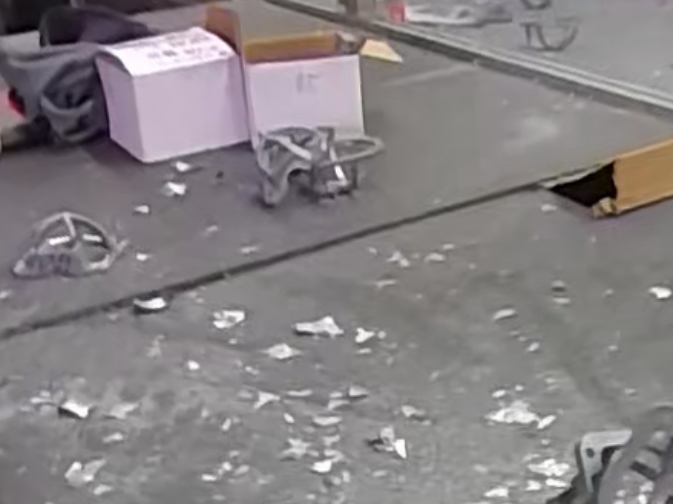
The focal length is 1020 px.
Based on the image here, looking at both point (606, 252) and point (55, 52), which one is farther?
point (55, 52)

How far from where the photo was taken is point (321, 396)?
69.6 cm

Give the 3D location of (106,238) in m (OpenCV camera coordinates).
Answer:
(-0.210, -0.012, 0.943)

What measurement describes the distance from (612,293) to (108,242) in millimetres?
450

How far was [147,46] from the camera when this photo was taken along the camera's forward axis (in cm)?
122.7

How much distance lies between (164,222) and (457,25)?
93.4 cm

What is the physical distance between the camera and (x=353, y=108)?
1246 mm

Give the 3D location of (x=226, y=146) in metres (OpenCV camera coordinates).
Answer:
(-0.133, -0.128, 1.249)

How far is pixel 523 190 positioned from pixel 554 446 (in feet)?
1.506

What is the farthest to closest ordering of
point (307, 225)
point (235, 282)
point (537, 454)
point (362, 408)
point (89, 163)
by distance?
point (89, 163) → point (307, 225) → point (235, 282) → point (362, 408) → point (537, 454)

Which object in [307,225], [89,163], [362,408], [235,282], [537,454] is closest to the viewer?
[537,454]

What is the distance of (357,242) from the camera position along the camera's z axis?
0.946m

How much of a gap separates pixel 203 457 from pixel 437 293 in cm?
28.1

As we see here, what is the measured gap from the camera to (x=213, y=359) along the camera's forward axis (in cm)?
76.3

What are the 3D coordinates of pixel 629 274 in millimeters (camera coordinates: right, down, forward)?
(241, 19, 835)

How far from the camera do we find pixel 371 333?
78.3 cm

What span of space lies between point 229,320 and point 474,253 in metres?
0.233

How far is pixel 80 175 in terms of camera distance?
3.767 feet

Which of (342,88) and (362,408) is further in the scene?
(342,88)

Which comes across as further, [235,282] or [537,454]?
[235,282]

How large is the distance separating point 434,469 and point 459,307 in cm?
22.7

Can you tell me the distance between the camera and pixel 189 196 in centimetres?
108.1

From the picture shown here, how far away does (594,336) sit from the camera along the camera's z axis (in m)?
0.750
